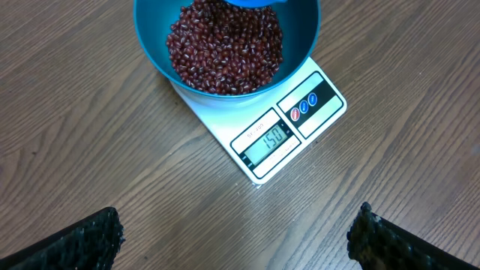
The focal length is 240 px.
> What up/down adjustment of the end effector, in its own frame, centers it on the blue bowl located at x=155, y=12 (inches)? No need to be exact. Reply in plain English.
A correction of 3 inches up.
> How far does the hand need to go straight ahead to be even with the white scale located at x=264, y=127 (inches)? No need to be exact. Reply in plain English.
7 inches or so.
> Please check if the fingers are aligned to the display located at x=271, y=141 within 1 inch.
No.
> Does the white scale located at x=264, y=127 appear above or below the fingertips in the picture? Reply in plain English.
In the picture, the white scale located at x=264, y=127 is above the fingertips.
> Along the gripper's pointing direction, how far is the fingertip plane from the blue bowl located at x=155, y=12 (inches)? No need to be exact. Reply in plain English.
Roughly 8 inches.
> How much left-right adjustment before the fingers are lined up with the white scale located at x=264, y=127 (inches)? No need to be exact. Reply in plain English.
It's 1 inch right.
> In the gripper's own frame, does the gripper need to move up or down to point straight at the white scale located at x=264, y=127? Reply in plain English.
Shift down.
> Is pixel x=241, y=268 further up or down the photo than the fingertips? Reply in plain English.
In the photo, pixel x=241, y=268 appears further down.
